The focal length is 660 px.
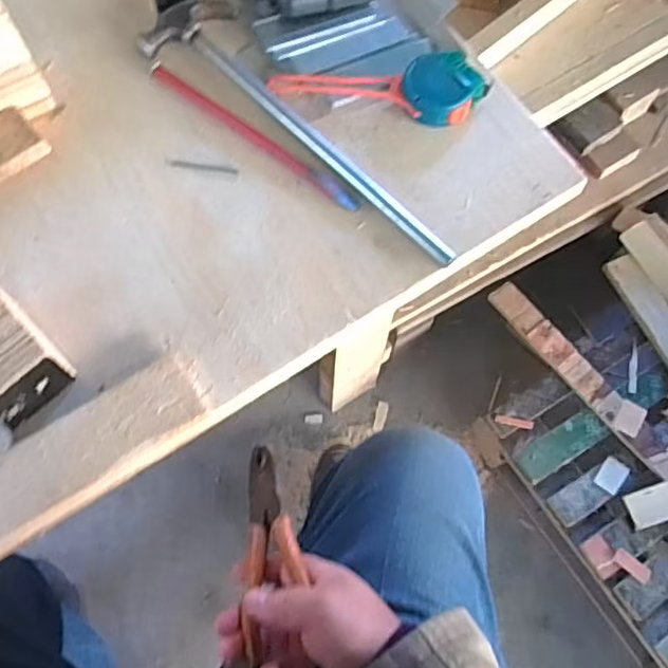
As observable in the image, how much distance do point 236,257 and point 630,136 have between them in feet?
2.815

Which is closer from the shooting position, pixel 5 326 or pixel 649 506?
pixel 5 326

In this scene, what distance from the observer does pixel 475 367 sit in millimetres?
1194

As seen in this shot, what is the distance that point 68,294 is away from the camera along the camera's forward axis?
1.771 feet

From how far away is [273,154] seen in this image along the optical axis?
1.929 ft

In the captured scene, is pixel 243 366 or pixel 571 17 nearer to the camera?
pixel 243 366

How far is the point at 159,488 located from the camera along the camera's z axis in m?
1.081

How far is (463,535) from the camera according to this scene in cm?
55.9

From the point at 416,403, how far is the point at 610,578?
39.5cm

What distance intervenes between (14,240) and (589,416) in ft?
2.723

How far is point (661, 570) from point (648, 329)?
36.7 centimetres

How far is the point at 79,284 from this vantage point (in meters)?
0.543

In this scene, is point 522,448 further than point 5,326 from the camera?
Yes

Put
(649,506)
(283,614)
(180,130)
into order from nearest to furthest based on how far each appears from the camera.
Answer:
(283,614) < (180,130) < (649,506)

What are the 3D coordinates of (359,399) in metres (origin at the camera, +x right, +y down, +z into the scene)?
(0.045, 0.113, 1.139)

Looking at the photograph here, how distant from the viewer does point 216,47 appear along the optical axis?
0.625 m

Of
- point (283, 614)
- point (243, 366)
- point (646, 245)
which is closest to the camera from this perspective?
point (283, 614)

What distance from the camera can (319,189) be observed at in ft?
1.893

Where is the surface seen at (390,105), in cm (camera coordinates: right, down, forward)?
(5.3, -21.3, 61.1)

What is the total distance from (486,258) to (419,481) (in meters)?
0.566

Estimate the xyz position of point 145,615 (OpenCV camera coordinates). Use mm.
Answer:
(-290, 433, 1010)

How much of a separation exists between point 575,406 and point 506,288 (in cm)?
21.7

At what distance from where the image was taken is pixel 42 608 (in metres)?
0.677
